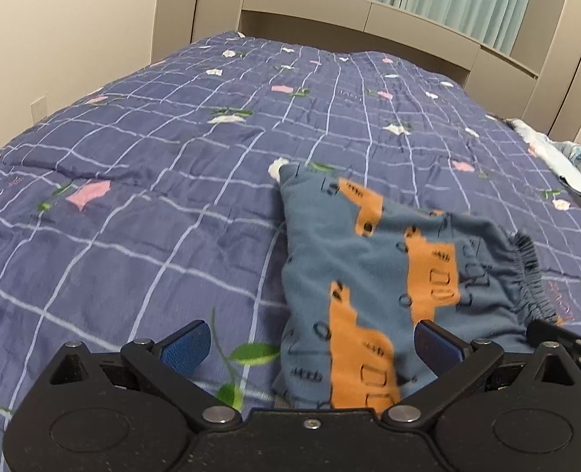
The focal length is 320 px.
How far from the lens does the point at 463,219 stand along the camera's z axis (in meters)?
0.219

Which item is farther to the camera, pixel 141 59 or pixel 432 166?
pixel 141 59

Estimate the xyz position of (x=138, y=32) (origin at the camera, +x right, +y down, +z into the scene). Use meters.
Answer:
(-0.905, -1.183, 1.406)

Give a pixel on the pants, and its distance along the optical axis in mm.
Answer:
[376, 277], 192 mm

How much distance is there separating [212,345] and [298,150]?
0.264m

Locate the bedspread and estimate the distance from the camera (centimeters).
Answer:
(148, 192), 26.5 centimeters

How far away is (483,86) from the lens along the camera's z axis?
1.522m

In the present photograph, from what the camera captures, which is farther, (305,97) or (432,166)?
(305,97)

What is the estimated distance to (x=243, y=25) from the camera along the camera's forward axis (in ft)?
5.108

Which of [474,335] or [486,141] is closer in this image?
[474,335]

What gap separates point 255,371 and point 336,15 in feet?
6.027

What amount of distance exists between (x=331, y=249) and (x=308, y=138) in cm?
26.0

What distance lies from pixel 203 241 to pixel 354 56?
46.46 inches

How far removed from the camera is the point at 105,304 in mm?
169

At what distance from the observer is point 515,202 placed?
0.374 m

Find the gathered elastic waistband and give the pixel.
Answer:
[529,277]

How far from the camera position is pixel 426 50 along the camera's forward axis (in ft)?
4.843

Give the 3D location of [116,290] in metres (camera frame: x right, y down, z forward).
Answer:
(-0.112, 0.034, 0.179)

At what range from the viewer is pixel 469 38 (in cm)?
136.4

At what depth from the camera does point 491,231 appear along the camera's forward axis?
20.8cm
